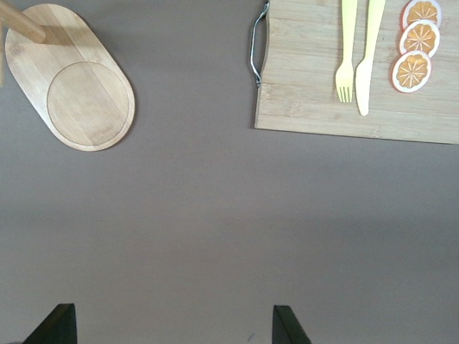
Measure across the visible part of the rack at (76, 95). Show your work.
Actual span ≈ 12.8 cm
Edge pixels: (17, 82), (75, 14)
Span in pixels = √((75 - 17)² + (82 - 14)²) = 89 px
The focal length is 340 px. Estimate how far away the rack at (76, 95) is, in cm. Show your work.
Depth = focal length × actual span / span in pixels = 340 × 12.8 / 89 = 48.9 cm
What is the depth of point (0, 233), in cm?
53.2
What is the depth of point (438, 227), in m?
0.558
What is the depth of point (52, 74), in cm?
47.9
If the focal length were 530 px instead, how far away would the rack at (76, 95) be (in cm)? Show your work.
Depth = focal length × actual span / span in pixels = 530 × 12.8 / 89 = 76.2 cm
